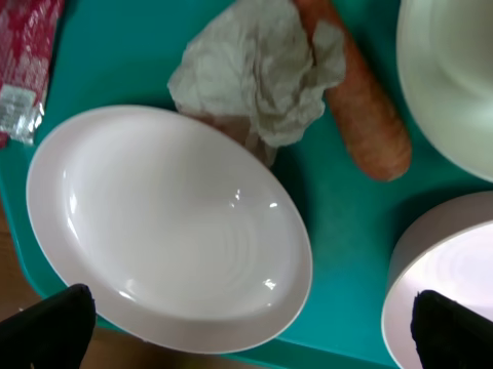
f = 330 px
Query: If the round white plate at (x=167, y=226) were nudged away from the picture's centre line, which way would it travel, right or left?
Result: left
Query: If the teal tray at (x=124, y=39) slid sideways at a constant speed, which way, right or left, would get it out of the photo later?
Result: right
